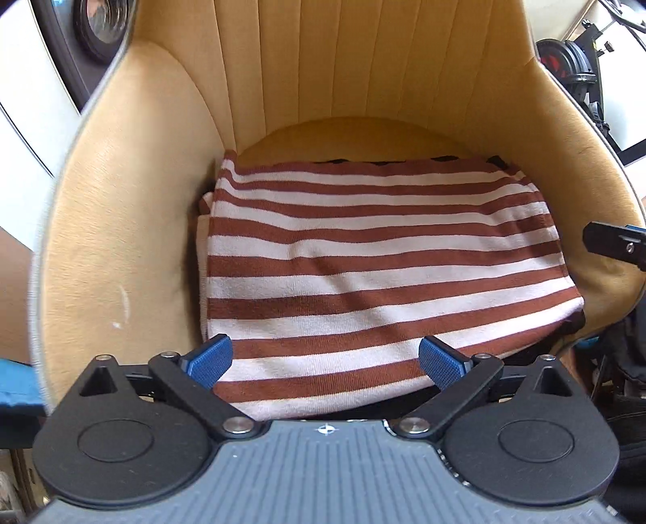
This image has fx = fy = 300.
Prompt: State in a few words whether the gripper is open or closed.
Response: Open

Prompt: Along the camera's optical axis, how much farther is the surface at [341, 76] than the surface at [215, 415]? Reply in plain English.
Response: Approximately 0.257 metres.

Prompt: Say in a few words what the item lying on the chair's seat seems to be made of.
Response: Soft knitted or woven fabric

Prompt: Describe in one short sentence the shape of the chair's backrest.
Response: It is a rounded backrest that curves around the seat like a tub.

